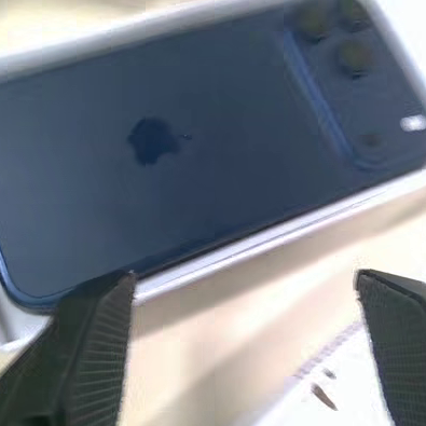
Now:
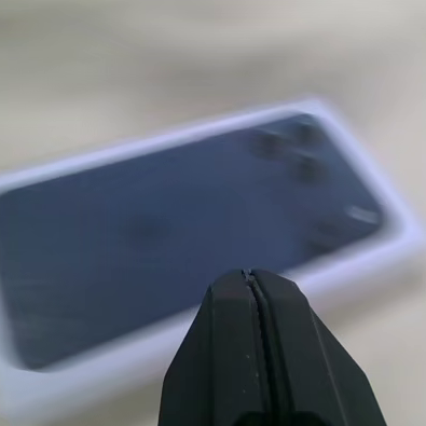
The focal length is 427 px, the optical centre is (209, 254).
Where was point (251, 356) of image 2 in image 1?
on the gripper
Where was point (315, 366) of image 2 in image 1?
on the gripper
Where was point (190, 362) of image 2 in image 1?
on the gripper
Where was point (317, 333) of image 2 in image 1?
on the gripper
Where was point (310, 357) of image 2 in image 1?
on the gripper
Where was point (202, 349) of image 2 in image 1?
on the gripper
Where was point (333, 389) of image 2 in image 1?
on the gripper
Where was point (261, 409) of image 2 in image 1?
on the gripper
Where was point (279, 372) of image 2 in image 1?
on the gripper
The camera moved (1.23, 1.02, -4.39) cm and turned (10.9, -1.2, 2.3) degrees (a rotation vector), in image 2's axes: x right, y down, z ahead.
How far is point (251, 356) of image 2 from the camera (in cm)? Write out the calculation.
Match in image 1: it moves with the camera, so can't triangulate
Depth by eye ≈ 6.6 cm
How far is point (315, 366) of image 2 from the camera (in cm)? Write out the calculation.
Match in image 1: it moves with the camera, so can't triangulate
Depth by eye ≈ 6.4 cm
